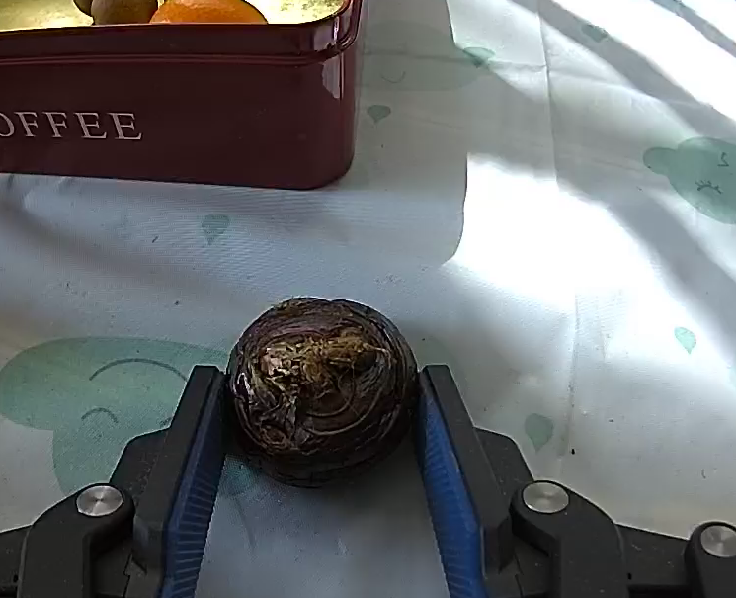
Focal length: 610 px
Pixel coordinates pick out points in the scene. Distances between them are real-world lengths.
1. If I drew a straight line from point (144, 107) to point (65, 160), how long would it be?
3.6cm.
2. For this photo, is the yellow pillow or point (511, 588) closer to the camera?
Yellow pillow not visible.
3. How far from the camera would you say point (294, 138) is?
15.0cm.
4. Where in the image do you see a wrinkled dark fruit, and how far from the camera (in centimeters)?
(320, 405), 10.7cm
